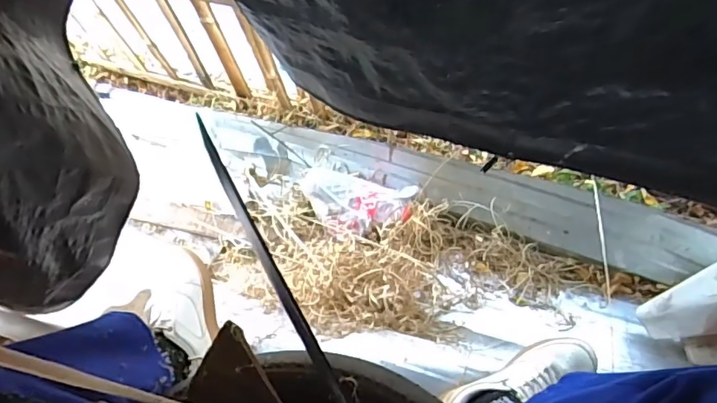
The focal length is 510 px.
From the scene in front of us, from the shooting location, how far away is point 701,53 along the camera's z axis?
1.439 ft

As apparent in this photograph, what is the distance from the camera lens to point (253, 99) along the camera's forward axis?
124.5cm

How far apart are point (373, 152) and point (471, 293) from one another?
0.349m

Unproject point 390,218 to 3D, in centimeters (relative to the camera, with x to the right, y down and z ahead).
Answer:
(6.5, 3.5, 102.5)

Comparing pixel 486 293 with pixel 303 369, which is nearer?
pixel 303 369

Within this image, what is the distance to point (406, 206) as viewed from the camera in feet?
3.406

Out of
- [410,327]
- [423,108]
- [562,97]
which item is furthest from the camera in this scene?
[410,327]

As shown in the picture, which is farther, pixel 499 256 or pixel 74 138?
pixel 499 256

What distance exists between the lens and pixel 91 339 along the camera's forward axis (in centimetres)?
61.1

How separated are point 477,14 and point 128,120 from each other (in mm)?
990

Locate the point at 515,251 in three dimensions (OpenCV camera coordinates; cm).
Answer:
(31.9, 10.2, 103.2)

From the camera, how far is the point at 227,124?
110.9 cm

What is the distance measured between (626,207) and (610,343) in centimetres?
25.5

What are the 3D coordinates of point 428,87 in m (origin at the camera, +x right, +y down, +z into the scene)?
(0.075, -0.122, 0.545)

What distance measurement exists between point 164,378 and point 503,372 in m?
0.509

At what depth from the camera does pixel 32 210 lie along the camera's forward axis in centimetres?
59.9

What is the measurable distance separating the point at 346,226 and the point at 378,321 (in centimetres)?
20.7

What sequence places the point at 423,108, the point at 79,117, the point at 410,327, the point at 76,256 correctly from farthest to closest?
the point at 410,327
the point at 76,256
the point at 79,117
the point at 423,108

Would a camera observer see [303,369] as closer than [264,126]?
Yes

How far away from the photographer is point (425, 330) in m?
0.962

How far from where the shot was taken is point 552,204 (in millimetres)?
1013

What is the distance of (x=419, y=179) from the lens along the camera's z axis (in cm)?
104.7

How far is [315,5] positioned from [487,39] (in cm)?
16.5
